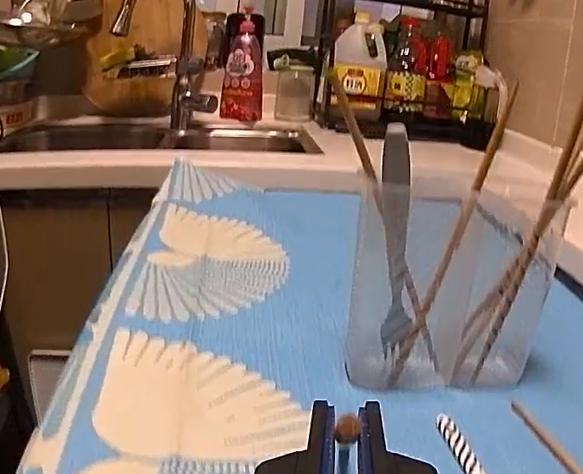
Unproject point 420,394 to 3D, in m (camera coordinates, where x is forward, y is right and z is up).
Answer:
(0.362, 0.094, -0.115)

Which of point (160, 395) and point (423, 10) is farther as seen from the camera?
point (423, 10)

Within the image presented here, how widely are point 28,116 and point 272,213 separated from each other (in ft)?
2.753

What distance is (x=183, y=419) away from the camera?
1.027 ft

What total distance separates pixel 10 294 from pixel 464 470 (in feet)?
2.638

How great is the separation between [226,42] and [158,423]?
1121 mm

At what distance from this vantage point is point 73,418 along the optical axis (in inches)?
11.44

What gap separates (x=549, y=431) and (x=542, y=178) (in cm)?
73.0

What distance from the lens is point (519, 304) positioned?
1.151 feet

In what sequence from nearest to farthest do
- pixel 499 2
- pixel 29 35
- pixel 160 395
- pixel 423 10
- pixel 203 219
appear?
pixel 160 395, pixel 203 219, pixel 29 35, pixel 499 2, pixel 423 10

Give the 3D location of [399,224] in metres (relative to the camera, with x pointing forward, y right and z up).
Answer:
(0.325, 0.068, 0.008)

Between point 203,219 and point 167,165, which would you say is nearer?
point 203,219

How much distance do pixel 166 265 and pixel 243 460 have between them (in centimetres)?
26.3

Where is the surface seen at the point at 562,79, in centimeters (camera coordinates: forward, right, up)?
(90.8, 53.0, 32.7)

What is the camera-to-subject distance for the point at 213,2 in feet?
4.340

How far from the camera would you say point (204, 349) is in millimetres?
392

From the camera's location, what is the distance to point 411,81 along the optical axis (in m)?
1.169

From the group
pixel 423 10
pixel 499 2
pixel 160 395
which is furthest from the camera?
pixel 423 10

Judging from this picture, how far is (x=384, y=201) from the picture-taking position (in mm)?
319

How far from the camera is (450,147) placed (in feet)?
3.651

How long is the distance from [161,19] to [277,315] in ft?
3.039

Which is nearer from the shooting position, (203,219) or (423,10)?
(203,219)

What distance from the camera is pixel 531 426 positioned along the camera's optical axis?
32.1 centimetres
